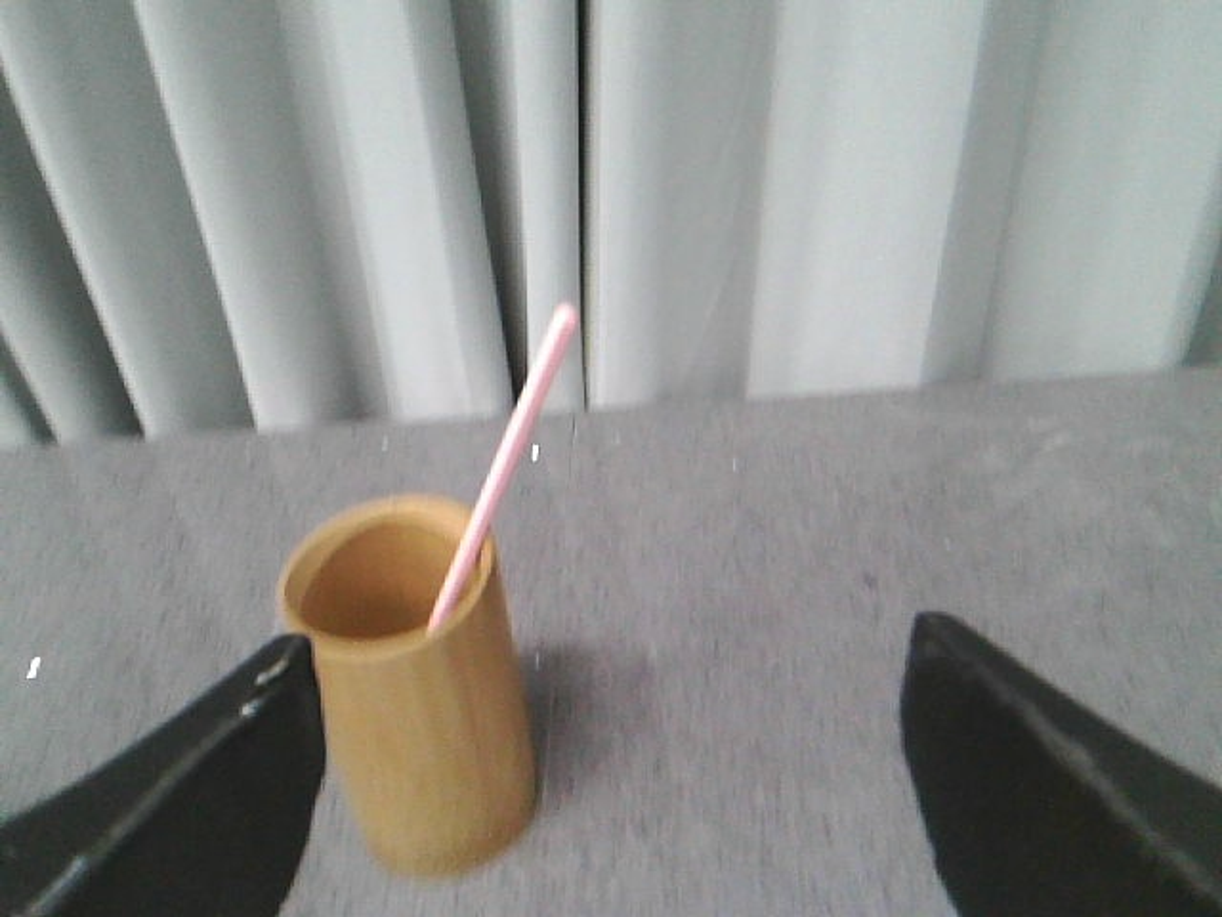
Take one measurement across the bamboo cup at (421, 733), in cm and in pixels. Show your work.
True size ≈ 14.8 cm
Edges: (370, 503), (452, 872)
Size in pixels = sqrt((452 - 370)^2 + (872 - 503)^2) = 378 px
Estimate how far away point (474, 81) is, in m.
0.575
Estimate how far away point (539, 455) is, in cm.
61.9
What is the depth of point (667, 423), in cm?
64.0
